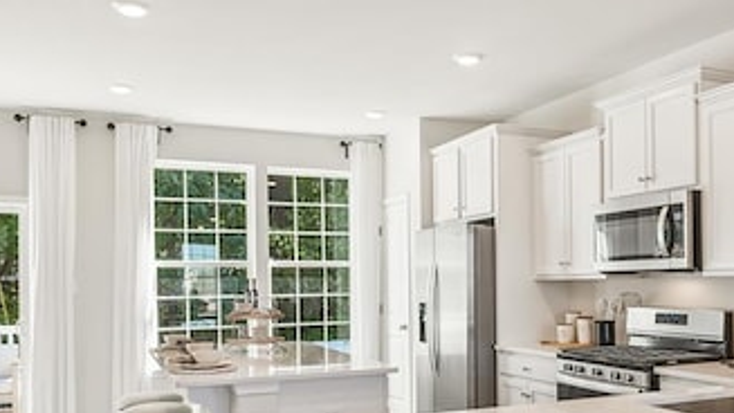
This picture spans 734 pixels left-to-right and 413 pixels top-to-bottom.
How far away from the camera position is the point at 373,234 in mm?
6742

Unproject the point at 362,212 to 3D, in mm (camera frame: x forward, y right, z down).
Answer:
(6735, -25, 68)

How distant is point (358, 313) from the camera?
667 centimetres

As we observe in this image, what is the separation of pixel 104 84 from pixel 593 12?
3.32 meters

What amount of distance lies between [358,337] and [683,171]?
150 inches

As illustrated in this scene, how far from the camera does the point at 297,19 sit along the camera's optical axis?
3819 millimetres

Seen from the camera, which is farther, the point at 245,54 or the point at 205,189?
the point at 205,189

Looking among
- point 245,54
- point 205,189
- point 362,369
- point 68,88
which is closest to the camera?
point 362,369

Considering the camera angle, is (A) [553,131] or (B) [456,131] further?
(B) [456,131]

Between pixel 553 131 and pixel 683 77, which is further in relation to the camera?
pixel 553 131

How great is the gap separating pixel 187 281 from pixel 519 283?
299cm

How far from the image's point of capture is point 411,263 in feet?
20.1

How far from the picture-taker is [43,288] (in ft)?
18.6

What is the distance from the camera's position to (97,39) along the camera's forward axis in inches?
165

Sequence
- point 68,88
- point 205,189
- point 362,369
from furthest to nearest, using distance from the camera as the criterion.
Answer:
1. point 205,189
2. point 68,88
3. point 362,369

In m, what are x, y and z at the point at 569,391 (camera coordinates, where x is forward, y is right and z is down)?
(3.93, 1.19, 1.09)

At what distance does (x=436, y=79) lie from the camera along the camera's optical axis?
4.88 meters

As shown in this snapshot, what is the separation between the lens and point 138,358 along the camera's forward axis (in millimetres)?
5807

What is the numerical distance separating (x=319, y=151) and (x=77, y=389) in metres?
2.94

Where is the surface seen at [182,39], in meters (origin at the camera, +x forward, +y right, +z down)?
(4.15, -1.02, -0.92)

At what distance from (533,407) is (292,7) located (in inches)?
94.0

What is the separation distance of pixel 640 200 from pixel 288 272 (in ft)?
11.8

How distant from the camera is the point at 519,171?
499 centimetres
